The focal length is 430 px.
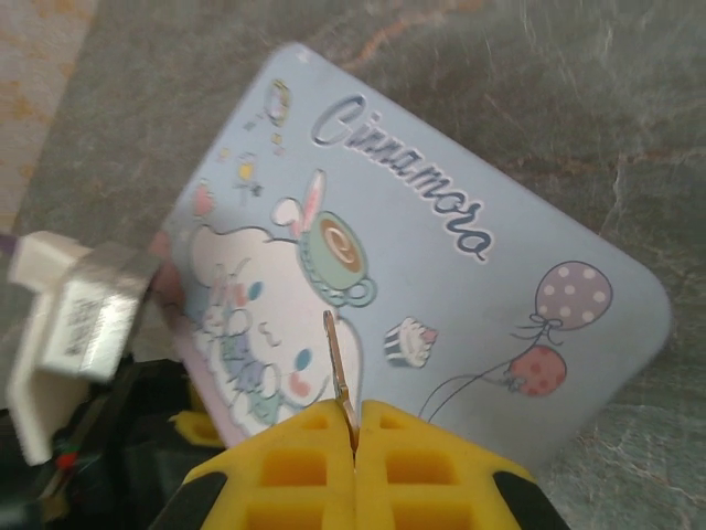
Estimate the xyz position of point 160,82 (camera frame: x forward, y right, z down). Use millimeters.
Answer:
(390, -180, -163)

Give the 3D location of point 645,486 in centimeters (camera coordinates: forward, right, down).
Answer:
(14.5, 9.8, 7.7)

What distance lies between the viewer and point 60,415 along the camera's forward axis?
0.16 m

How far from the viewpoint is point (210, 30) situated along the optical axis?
0.36 m

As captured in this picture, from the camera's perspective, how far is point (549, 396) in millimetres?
86

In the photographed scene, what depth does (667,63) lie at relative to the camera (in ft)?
0.55

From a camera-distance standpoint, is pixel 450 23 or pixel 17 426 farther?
pixel 450 23

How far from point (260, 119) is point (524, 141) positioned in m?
0.12

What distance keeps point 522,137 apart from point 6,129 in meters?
0.62

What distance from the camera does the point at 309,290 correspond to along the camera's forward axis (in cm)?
12.8

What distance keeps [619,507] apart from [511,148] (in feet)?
0.48

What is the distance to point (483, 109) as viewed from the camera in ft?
0.68

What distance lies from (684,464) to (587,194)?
3.96 inches

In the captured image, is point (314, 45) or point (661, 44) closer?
point (661, 44)

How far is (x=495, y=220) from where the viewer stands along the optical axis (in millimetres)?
99

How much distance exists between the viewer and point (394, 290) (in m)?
0.11

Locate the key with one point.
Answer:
(339, 370)

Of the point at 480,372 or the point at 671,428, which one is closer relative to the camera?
the point at 480,372
